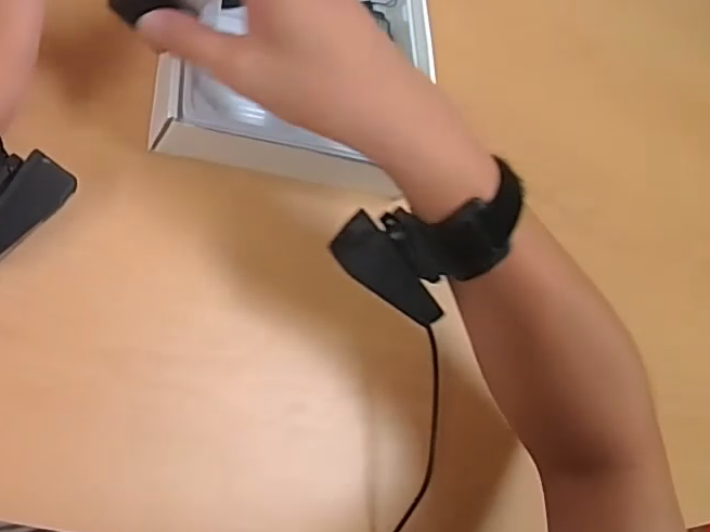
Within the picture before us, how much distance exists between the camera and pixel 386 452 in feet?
1.392

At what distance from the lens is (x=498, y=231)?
319 millimetres

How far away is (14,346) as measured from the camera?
1.063 feet

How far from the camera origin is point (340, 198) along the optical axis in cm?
43.4

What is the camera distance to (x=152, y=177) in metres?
0.376

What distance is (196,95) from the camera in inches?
13.98

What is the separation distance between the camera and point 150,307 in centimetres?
36.3

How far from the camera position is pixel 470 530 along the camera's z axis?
433 mm

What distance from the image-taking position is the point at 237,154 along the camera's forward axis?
401mm
